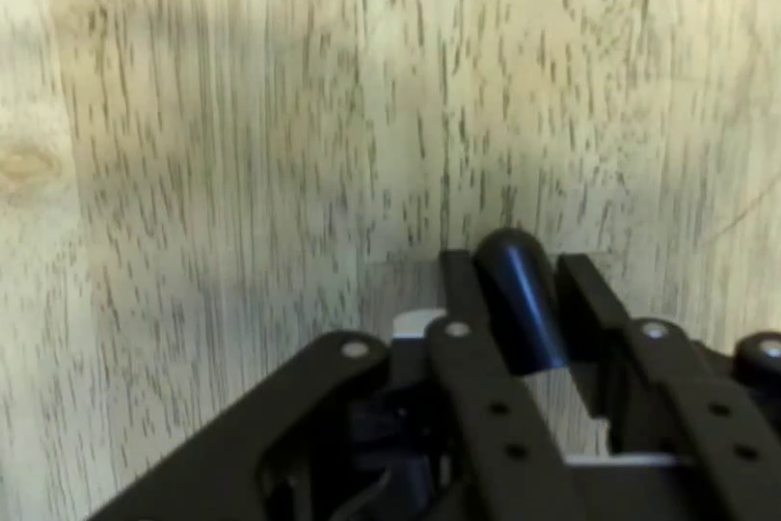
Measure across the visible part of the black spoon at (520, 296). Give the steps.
True size ≈ 3.3 cm
Endpoints: (502, 230), (542, 371)
Size in pixels = √((542 − 502)² + (371 − 230)²) = 147 px
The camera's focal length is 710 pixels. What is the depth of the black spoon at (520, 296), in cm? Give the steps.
Distance = focal length × true size / size in pixels = 710 × 3.3 / 147 = 15.9 cm
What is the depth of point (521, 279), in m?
0.15
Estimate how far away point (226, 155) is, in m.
0.16
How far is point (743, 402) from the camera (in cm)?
9.9
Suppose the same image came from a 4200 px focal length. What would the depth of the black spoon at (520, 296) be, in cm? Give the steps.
Distance = focal length × true size / size in pixels = 4200 × 3.3 / 147 = 94.3 cm
